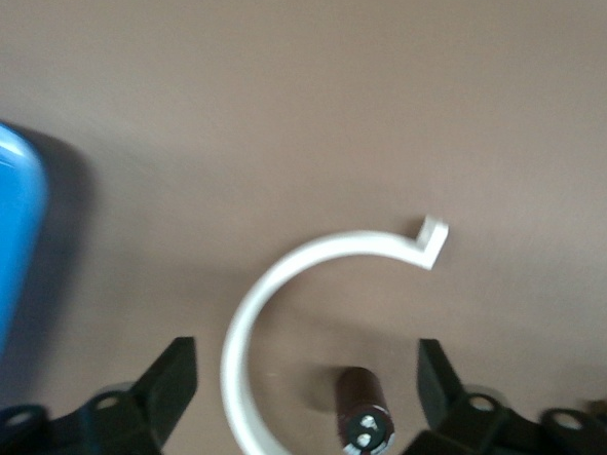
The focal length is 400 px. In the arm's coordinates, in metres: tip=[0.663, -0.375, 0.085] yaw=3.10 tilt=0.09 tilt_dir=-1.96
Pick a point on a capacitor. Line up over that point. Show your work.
Capacitor: pixel (367, 427)
Going straight down, the gripper lands at: (311, 314)
Gap right in the image ≈ 0.028 m
Gap up in the image ≈ -0.046 m
Image right, in the arm's axes = (cos(yaw), sin(yaw)) = (cos(3.10), sin(3.10)) = (-0.999, 0.042)
Image up, in the arm's axes = (-sin(yaw), cos(yaw)) = (-0.042, -0.999)
Move = gap right × image right + gap up × image up = 0.028 × (-0.999, 0.042) + (-0.046) × (-0.042, -0.999) = (-0.026, 0.047) m
Goal = tip + move = (0.663, -0.375) + (-0.026, 0.047) = (0.637, -0.328) m
Length of the move = √((-0.026)² + 0.047²) = 0.054 m
Lined up before the move (within 0.02 m)? 0.054 ≥ 0.02, so no
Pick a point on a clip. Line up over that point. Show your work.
Clip: pixel (252, 312)
Going straight down, the gripper lands at: (311, 314)
Gap right in the image ≈ -0.032 m
Gap up in the image ≈ 0.007 m
Image right, in the arm's axes = (cos(yaw), sin(yaw)) = (cos(3.10), sin(3.10)) = (-0.999, 0.042)
Image up, in the arm's axes = (-sin(yaw), cos(yaw)) = (-0.042, -0.999)
Move = gap right × image right + gap up × image up = -0.032 × (-0.999, 0.042) + 0.007 × (-0.042, -0.999) = (0.032, -0.008) m
Goal = tip + move = (0.663, -0.375) + (0.032, -0.008) = (0.695, -0.383) m
Length of the move = √(0.032² + (-0.008)²) = 0.033 m
Lined up before the move (within 0.02 m)? 0.033 ≥ 0.02, so no
